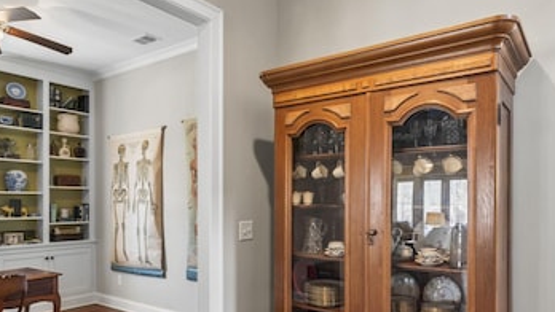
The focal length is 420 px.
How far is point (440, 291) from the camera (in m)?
2.047
